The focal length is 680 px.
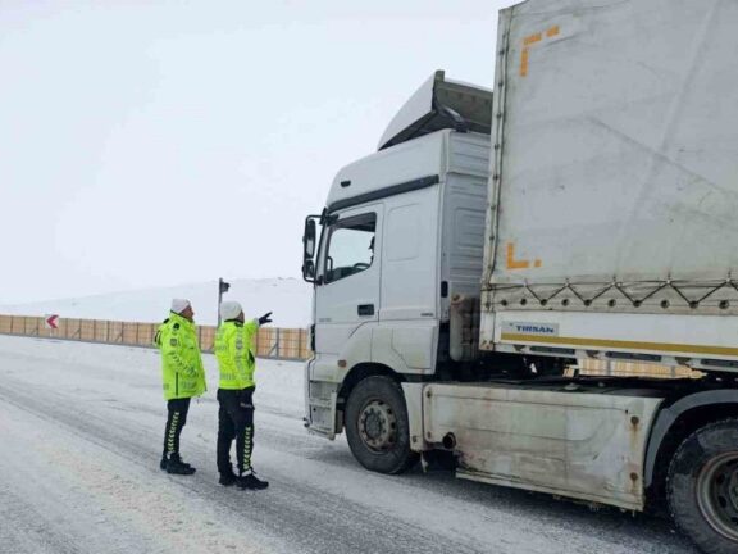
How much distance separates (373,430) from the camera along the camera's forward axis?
6.94m

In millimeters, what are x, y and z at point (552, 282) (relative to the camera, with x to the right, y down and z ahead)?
(1441, 46, 5445)

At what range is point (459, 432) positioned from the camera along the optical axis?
6.02 meters

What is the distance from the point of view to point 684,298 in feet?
15.1

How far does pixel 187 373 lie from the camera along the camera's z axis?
22.6 ft

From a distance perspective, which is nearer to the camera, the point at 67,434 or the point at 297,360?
the point at 67,434

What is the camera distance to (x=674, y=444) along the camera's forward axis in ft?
15.8

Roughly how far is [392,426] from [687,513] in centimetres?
287

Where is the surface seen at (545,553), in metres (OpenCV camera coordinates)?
(1.17, 1.84, 4.60)

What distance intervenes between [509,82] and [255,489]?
13.8 feet

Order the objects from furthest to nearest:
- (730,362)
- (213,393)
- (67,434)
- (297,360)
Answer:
(297,360) > (213,393) > (67,434) > (730,362)

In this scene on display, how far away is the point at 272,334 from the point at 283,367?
627 centimetres

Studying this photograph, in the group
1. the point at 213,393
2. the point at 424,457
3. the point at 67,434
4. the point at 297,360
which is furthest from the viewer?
the point at 297,360

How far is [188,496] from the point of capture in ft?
18.8

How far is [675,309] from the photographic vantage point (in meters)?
4.65

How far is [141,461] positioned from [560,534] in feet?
14.1

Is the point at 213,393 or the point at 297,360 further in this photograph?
the point at 297,360

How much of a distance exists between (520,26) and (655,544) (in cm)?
417

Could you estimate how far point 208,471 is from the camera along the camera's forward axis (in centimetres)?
677

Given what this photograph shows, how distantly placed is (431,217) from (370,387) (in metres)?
1.85

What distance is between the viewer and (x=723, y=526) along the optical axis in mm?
4469

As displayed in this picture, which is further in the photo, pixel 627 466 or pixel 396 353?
pixel 396 353

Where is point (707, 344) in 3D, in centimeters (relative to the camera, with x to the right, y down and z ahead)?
(214, 43, 444)
